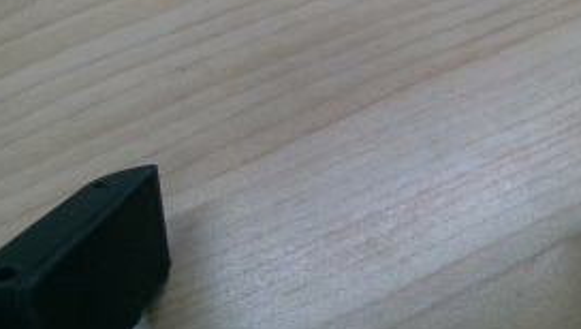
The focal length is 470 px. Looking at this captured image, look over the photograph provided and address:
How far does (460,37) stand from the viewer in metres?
0.132

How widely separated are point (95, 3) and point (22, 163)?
55 mm

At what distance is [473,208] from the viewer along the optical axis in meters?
0.110

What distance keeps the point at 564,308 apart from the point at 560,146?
1.63 inches

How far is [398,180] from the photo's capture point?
0.377 ft

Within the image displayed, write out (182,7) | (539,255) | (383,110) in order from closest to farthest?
(539,255), (383,110), (182,7)

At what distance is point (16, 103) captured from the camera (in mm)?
135

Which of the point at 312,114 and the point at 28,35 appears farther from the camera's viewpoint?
the point at 28,35

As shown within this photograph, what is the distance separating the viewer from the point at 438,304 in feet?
0.333

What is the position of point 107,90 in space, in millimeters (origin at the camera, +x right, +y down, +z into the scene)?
(-50, -21, 135)

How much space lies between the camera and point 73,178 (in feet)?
0.406

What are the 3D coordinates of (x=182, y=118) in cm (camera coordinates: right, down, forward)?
(-2.9, -1.2, 12.8)

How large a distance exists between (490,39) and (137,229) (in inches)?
4.26

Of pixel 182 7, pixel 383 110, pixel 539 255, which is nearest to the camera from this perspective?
pixel 539 255

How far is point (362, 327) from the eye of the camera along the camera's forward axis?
0.101m

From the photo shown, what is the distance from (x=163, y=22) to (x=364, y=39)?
0.061m

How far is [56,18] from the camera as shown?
0.485 feet

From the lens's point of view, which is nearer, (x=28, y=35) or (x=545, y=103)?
(x=545, y=103)

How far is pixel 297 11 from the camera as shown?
141 mm

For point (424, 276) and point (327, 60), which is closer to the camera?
point (424, 276)

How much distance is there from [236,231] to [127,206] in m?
0.038

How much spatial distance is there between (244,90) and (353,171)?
0.127 feet

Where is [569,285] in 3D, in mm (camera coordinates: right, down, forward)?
(64, 28, 100)
